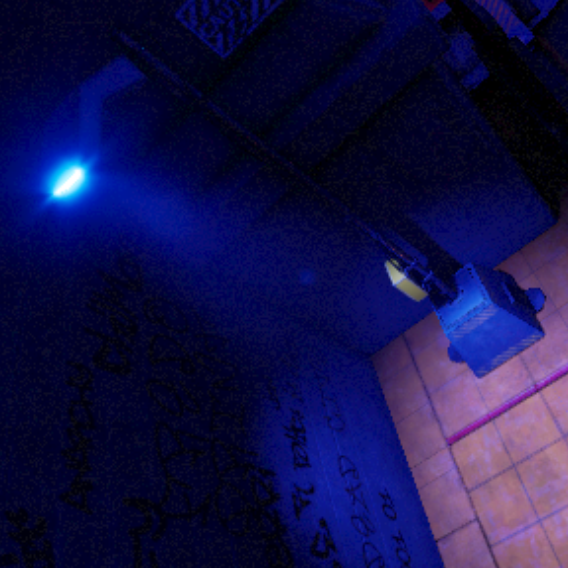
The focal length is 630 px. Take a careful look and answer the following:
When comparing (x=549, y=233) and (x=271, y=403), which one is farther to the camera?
(x=549, y=233)

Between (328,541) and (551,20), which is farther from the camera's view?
(551,20)

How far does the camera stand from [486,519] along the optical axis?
7208 millimetres

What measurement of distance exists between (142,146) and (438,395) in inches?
192

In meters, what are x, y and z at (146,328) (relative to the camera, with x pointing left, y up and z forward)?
(1.24, -0.43, 6.15)

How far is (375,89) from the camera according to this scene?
595 cm

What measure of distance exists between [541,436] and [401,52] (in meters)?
4.63

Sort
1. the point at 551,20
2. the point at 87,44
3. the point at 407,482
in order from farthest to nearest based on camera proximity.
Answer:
the point at 551,20 > the point at 407,482 > the point at 87,44

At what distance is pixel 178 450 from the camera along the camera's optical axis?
5.44m

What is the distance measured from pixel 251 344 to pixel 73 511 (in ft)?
10.5

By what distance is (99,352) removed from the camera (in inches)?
217

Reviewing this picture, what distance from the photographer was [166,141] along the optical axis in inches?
267

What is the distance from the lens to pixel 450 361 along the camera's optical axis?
8.47 metres

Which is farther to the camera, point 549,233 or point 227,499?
point 549,233

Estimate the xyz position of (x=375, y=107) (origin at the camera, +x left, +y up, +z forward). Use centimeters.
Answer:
(-92, 169, 609)

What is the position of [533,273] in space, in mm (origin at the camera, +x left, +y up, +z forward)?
(-3373, 137, 8102)

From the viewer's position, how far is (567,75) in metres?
9.30

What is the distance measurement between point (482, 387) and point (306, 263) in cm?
281

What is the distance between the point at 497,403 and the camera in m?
7.71

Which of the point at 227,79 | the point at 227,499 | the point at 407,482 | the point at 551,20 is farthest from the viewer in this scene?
the point at 551,20

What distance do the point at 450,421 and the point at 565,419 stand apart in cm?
156

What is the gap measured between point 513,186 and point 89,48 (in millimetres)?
4885

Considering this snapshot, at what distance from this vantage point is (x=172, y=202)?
22.8 ft
